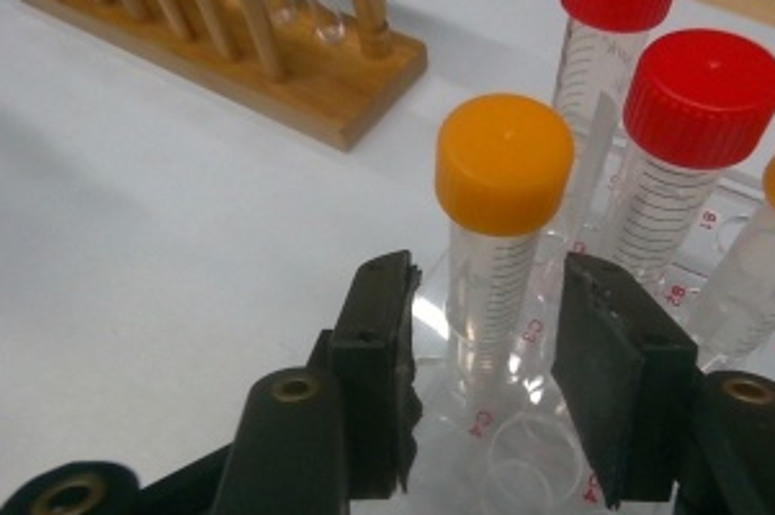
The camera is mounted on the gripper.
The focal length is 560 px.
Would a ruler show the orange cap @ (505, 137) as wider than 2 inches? no
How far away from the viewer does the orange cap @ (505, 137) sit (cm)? 8.3 centimetres
